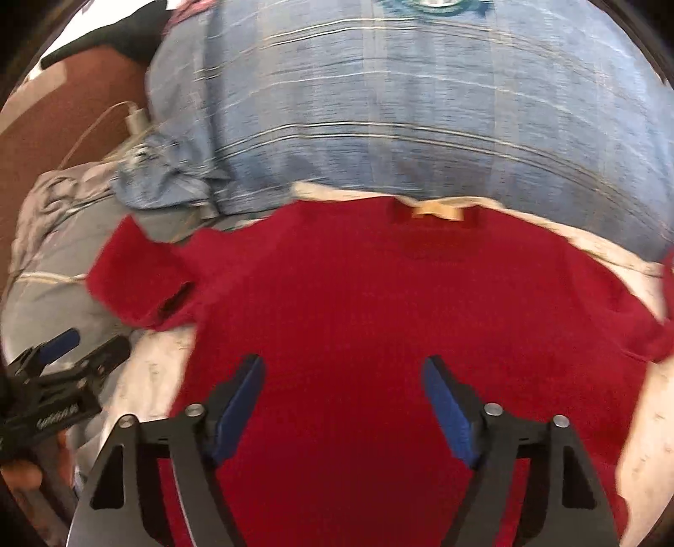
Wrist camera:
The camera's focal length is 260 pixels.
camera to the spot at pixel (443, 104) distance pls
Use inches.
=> 8.3 inches
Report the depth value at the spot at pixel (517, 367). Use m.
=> 0.127 meters
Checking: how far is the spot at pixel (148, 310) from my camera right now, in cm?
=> 20.8 centimeters
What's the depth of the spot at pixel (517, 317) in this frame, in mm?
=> 146 millimeters
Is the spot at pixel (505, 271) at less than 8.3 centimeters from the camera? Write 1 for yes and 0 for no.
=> 0
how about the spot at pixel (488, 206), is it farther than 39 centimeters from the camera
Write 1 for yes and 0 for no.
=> 0
